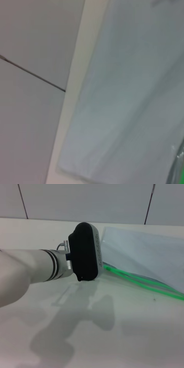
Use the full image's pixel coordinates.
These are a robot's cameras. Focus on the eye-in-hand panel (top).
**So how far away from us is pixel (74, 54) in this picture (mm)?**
478

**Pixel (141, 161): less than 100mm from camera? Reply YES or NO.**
NO.

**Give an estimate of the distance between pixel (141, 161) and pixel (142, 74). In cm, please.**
11.7

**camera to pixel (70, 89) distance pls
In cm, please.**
43.9

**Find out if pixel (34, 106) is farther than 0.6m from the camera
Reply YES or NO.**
NO.

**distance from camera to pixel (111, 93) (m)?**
0.362

